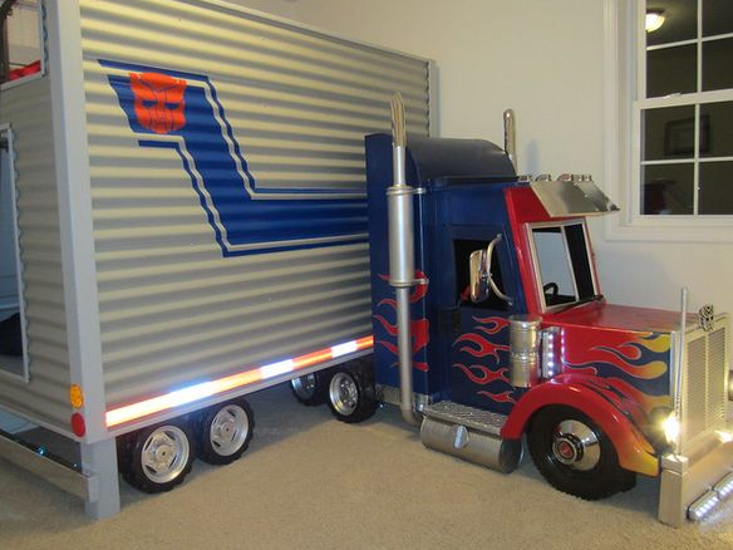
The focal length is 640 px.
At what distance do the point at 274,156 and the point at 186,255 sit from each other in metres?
0.85

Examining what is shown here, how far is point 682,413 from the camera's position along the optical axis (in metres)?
2.89

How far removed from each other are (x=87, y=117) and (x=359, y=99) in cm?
200

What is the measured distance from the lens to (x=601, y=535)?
2.87 metres

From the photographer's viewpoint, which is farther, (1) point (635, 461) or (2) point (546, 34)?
(2) point (546, 34)

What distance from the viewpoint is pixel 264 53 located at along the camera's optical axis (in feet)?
11.7

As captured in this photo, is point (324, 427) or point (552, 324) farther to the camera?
point (324, 427)

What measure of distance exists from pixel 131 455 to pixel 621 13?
4.05 meters

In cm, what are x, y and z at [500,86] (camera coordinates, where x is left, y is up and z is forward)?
(-100, 142, 480)

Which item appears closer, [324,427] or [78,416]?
[78,416]

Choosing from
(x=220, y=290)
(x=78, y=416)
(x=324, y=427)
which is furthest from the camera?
(x=324, y=427)

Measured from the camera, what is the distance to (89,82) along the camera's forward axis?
108 inches

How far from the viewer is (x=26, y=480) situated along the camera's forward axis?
343cm

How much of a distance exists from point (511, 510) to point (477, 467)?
0.47 m

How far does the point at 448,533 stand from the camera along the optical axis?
2884 mm

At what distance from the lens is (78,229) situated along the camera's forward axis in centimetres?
273

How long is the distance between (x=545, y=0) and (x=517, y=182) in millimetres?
1757

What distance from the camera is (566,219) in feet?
12.3

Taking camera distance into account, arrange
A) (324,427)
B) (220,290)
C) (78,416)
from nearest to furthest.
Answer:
(78,416), (220,290), (324,427)

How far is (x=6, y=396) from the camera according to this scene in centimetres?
335

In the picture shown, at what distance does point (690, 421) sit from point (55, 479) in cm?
303

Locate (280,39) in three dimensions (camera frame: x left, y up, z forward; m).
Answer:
(0.50, 1.37, 3.66)

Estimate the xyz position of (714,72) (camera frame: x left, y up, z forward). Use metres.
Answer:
(-2.19, 1.28, 4.13)
